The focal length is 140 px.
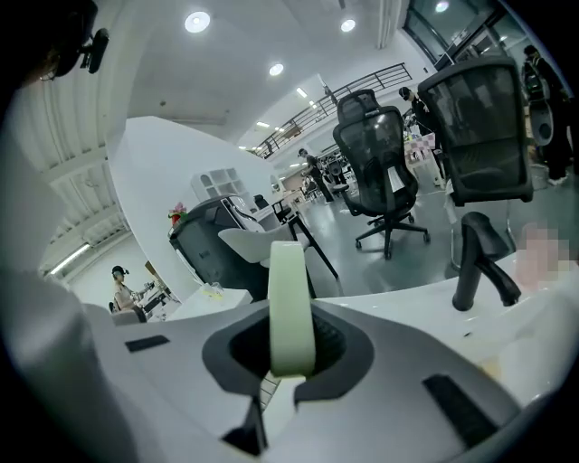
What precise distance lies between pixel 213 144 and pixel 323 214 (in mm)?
3086

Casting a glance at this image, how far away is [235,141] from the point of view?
5781mm

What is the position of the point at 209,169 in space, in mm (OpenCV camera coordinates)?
(-1721, -1268, 2437)

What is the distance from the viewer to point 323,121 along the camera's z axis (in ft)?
14.169

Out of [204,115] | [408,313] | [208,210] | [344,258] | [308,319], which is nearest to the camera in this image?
[308,319]

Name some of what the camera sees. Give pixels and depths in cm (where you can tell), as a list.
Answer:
- faucet (475, 258)
- dish (291, 290): 7.7 cm

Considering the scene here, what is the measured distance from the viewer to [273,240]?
73.4 centimetres

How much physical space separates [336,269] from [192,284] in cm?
134.9

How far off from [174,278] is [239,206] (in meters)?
0.889

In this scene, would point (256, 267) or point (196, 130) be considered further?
point (196, 130)

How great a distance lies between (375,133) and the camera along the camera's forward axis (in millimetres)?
656

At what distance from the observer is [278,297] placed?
2.91 inches

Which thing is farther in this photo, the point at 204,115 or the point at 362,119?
the point at 204,115

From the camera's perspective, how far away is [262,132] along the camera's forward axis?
5876 millimetres

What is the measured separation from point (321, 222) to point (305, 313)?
2583mm

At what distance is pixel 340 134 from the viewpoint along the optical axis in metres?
0.692

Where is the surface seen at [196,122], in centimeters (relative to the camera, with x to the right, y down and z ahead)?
(-399.8, -452.1, 410.4)

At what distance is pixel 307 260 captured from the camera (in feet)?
5.168
